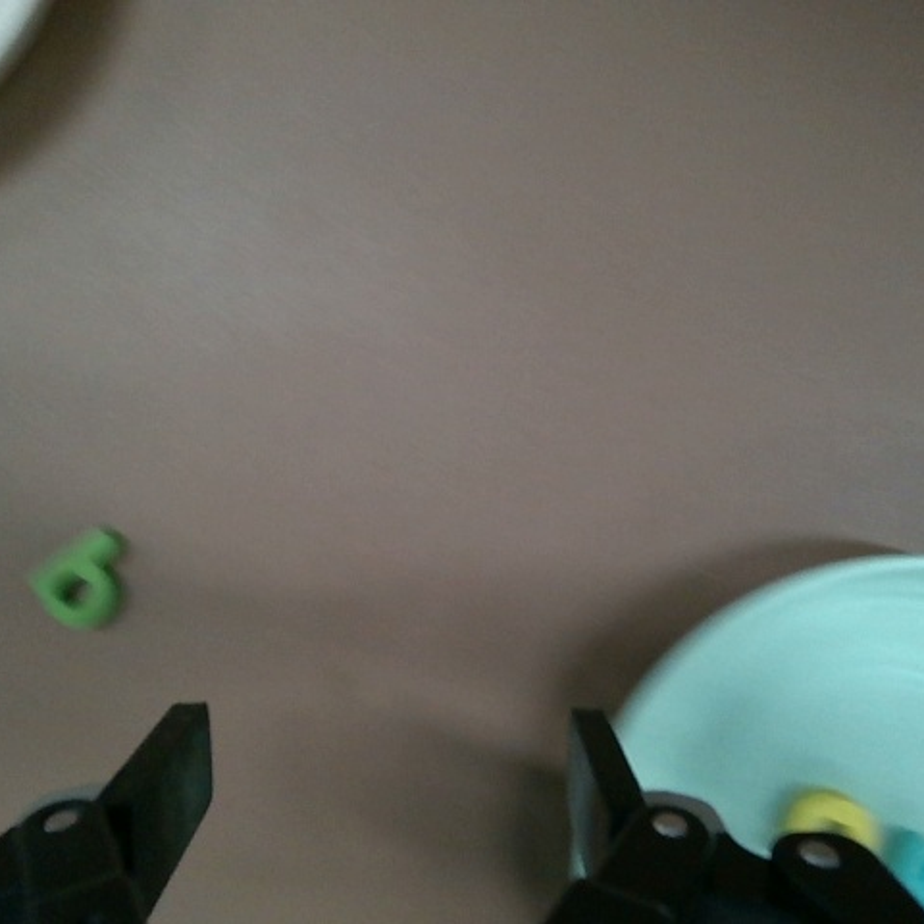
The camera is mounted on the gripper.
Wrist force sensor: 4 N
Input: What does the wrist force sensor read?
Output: 4 N
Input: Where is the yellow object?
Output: It is in the pale turquoise dish, next to a teal object.
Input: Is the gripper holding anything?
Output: No, its jaws are open and nothing is between them.
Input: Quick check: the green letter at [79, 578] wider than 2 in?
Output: no
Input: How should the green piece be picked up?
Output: Pinch it gently by its sides.
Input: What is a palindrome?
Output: It is a word or phrase that reads the same forwards and backwards.
